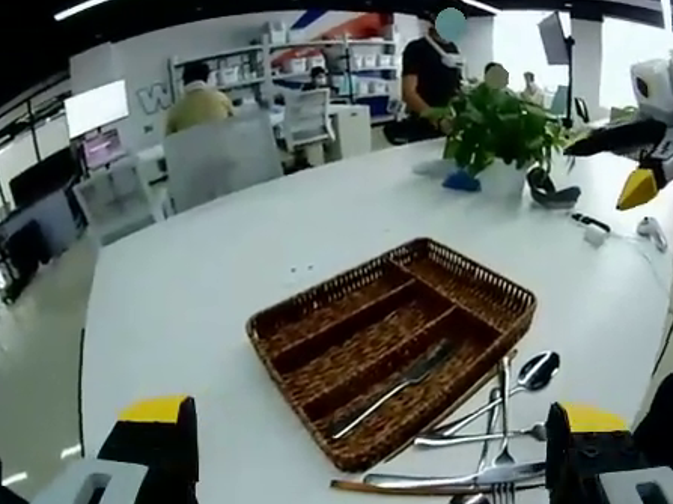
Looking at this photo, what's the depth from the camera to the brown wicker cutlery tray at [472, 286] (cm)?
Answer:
It's 48.6 centimeters away.
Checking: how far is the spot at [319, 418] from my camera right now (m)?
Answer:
About 0.329 meters from the camera.
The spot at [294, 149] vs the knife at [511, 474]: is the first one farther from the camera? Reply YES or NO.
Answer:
YES
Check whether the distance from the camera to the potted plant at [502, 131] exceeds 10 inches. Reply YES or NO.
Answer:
YES
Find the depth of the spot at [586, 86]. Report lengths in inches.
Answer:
About 121.2 inches from the camera.
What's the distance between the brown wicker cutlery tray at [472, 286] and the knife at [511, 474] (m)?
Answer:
approx 0.314 meters
